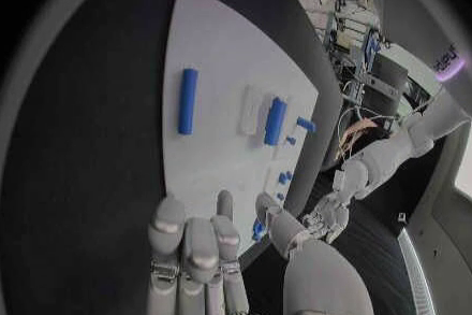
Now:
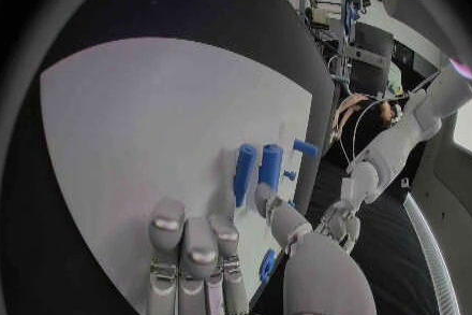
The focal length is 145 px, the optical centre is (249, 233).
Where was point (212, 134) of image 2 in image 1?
[242, 72]
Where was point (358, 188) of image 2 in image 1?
[349, 182]
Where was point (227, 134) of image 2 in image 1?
[250, 78]
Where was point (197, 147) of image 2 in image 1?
[232, 73]
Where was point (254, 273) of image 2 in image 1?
[248, 224]
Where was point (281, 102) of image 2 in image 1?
[290, 81]
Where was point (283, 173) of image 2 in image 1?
[286, 138]
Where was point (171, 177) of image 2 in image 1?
[214, 79]
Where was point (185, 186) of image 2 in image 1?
[220, 90]
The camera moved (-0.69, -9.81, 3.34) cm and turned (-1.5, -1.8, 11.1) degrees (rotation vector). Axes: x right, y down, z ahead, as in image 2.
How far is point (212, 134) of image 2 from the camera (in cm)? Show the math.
Same point in image 1: (242, 72)
Lens distortion: too large to triangulate
Depth by eye ~ 10.3 cm
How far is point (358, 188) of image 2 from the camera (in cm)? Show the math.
Same point in image 1: (349, 182)
Lens distortion: too large to triangulate
Depth by eye ~ 33.3 cm
